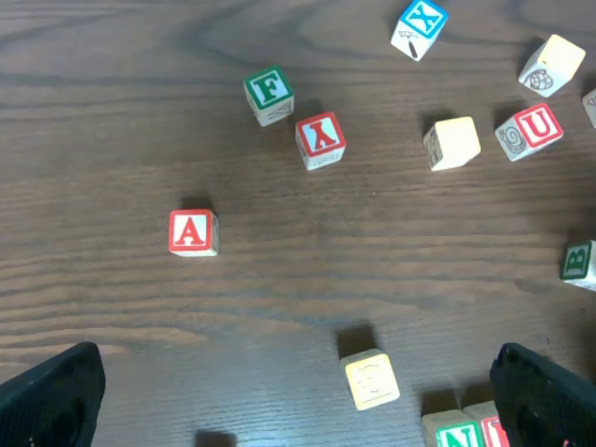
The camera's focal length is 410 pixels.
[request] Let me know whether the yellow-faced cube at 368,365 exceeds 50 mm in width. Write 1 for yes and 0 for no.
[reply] 0
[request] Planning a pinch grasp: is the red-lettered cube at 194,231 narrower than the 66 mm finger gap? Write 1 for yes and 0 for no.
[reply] 1
